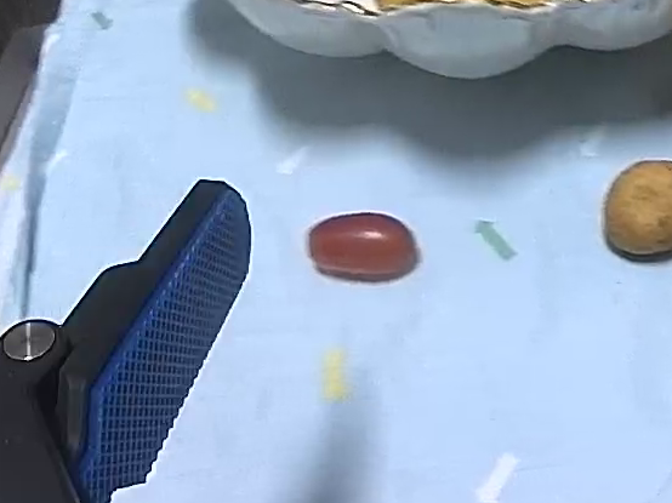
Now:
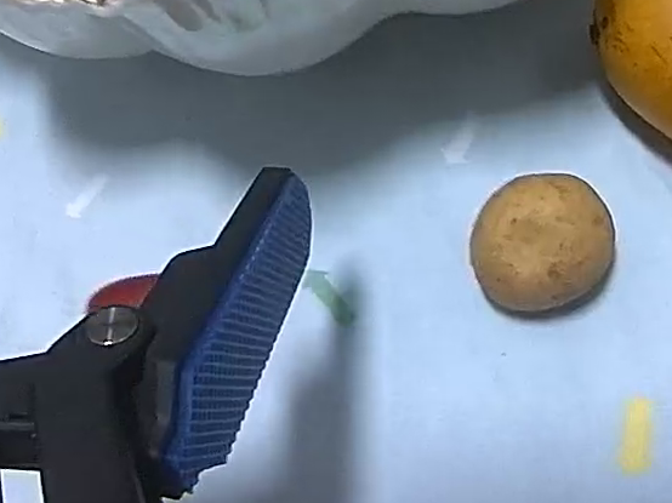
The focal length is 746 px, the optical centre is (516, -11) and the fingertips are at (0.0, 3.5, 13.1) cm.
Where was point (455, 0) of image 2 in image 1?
[605, 39]
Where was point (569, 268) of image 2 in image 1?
out of view
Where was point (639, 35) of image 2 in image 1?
out of view
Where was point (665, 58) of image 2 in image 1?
out of view
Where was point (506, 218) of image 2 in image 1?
[633, 184]
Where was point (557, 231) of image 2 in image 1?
[667, 195]
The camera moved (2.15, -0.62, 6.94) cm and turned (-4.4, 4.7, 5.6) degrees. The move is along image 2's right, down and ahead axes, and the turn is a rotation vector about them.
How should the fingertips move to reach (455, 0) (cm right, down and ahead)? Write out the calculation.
Match in image 1: (605, 39)
Lens distortion: small
Corrected for the turn = (605, 39) rotated by (4.4, -4.7, -5.6) degrees = (545, -24)
Parallax in x = 545 - 455 = 90 px
Pixels from centre = 545 - 516 = 29 px
Depth = (focal length · move right - pixels from centre · move ahead) / parallax = (746 · 2.15 - 29 · 6.94) / 90 = (1603.9 - 201.26) / 90 = 1402.64 / 90 = 15.6 cm
Right of the camera = (x - centre x) · depth / focal length = (455 - 516) · 15.6 / 746 = -1.3 cm
Down from the camera = (y - centre y) · depth / focal length = (0 - (-11)) · 15.6 / 746 = 0.2 cm
From the fingertips = (right, down, depth) - fingertips = (-1.3, 0.2, 15.6) - (0.0, 3.5, 13.1) = (-1.3, -3.3, 2.5) cm
Would closing now pinch that exact spot? no
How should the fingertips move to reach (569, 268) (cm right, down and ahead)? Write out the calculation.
Match in image 1: out of view, so can't triangulate
Estimated depth ≈ 12.7 cm
Right of the camera ≈ 0.9 cm
Down from the camera ≈ 5.0 cm
From the fingertips = (right, down, depth) - fingertips = (0.9, 5.0, 12.7) - (0.0, 3.5, 13.1) = (0.9, 1.5, -0.4) cm
Would closing now pinch that exact spot? maybe
